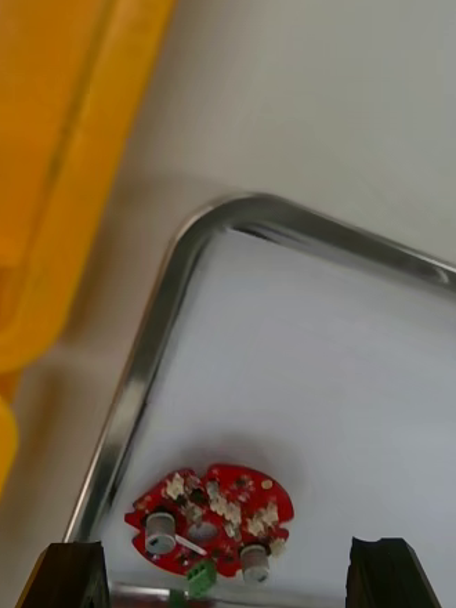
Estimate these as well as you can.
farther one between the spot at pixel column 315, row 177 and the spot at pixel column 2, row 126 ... spot at pixel column 315, row 177
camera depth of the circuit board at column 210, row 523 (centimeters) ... 30.5
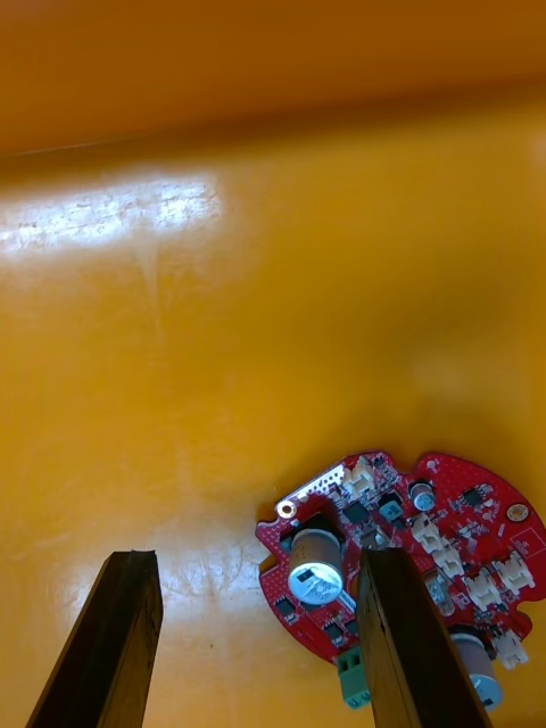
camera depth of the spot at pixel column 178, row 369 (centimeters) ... 13.7
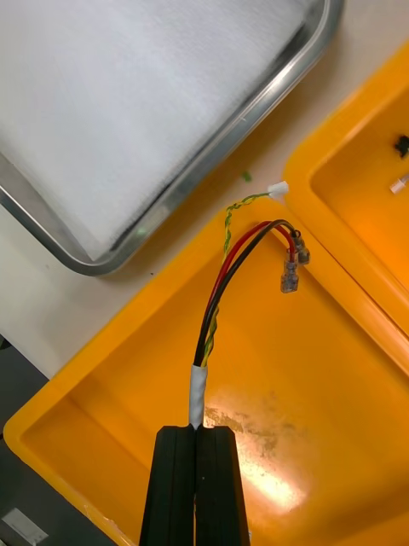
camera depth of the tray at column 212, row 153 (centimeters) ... 21.6
